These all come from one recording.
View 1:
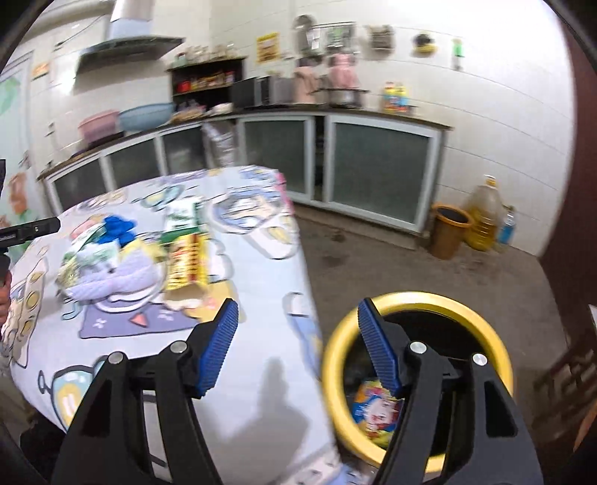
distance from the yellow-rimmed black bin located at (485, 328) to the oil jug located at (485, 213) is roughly 54 inches
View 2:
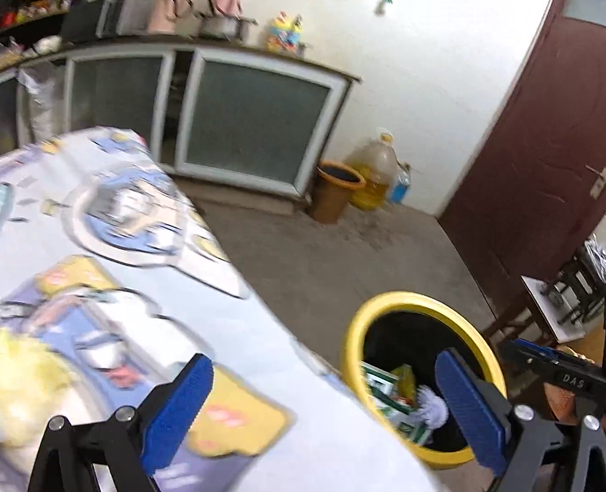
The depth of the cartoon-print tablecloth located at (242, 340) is 9 inches.
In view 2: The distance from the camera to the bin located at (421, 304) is 16 inches.
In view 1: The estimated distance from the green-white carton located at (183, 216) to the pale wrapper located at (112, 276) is 7 inches.
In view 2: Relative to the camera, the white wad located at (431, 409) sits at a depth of 13 inches.
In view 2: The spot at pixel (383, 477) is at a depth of 6 inches.
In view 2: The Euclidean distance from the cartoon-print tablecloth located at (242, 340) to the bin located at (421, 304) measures 12 inches.
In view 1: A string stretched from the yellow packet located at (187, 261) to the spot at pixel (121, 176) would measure 61 inches.
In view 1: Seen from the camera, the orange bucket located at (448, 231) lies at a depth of 43 inches.
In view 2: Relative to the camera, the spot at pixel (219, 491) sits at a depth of 5 inches.
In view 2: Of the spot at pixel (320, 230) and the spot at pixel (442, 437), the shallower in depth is the spot at pixel (442, 437).
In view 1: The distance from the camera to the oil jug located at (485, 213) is 45 inches.
